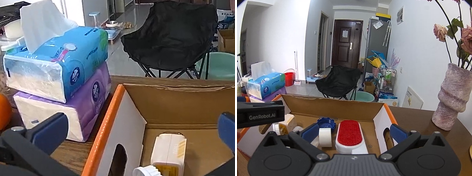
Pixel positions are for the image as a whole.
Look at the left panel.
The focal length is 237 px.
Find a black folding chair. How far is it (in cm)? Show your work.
Pixel: (170, 35)
Opposite edges: (123, 34), (211, 43)
Span in pixels = √((211 - 123)² + (43 - 34)²) = 88 px
Actual span ≈ 55.0 cm
Depth = focal length · actual span / span in pixels = 237 · 55.0 / 88 = 148.1 cm
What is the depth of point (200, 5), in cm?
148.4
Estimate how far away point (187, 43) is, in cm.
151.0
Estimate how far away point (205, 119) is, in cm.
30.0
